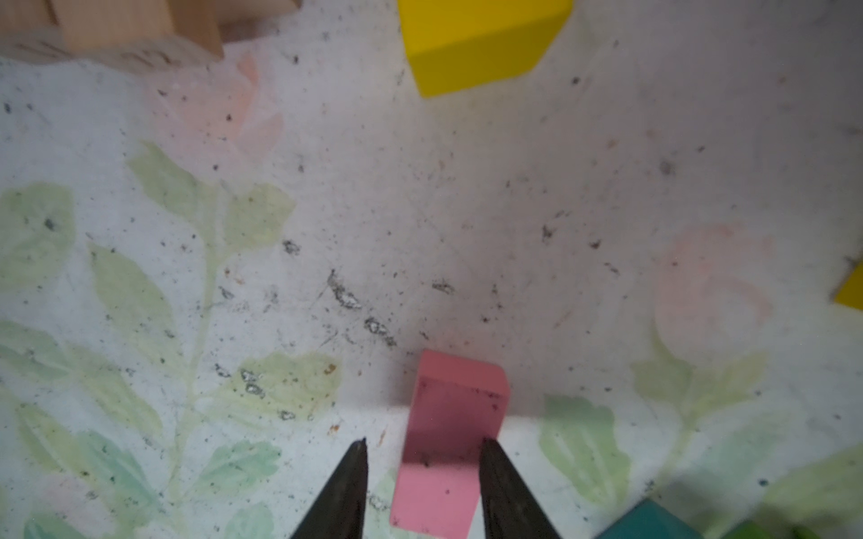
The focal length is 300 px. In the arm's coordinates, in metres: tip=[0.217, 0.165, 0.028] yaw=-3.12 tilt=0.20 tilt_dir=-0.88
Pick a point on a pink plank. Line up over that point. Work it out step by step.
Pink plank: at (451, 420)
Going straight down, the gripper lands at: (420, 449)
Gap right in the image ≈ 0.009 m
Gap up in the image ≈ 0.012 m
Image right, in the arm's axes = (cos(yaw), sin(yaw)) = (cos(-3.12), sin(-3.12)) = (-1.000, -0.022)
Image up, in the arm's axes = (-sin(yaw), cos(yaw)) = (0.022, -1.000)
Move = gap right × image right + gap up × image up = 0.009 × (-1.000, -0.022) + 0.012 × (0.022, -1.000) = (-0.009, -0.012) m
New position = tip + move = (0.217, 0.165) + (-0.009, -0.012) = (0.208, 0.153) m
Length of the move = √((-0.009)² + (-0.012)²) = 0.015 m
Lined up to begin with (within 0.02 m)? 0.015 < 0.02, so yes
